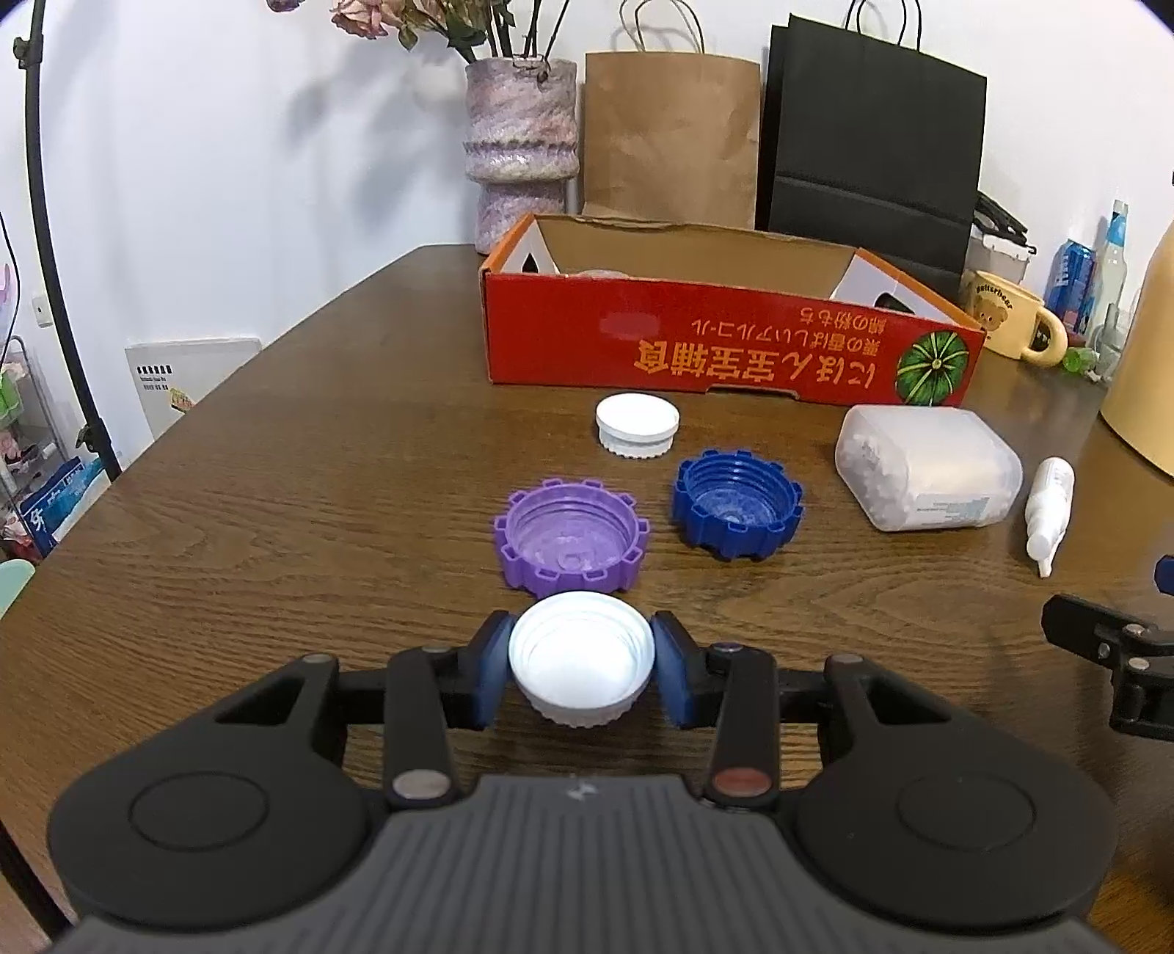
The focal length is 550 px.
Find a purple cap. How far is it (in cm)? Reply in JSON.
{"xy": [571, 535], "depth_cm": 19.4}
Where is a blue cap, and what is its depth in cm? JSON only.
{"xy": [738, 502], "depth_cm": 22.0}
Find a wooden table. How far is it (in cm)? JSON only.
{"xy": [293, 477], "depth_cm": 24.3}
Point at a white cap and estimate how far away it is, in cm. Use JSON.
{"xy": [582, 661], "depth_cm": 13.4}
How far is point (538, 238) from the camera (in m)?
0.442
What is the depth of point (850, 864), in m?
0.042
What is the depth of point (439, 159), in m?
0.610
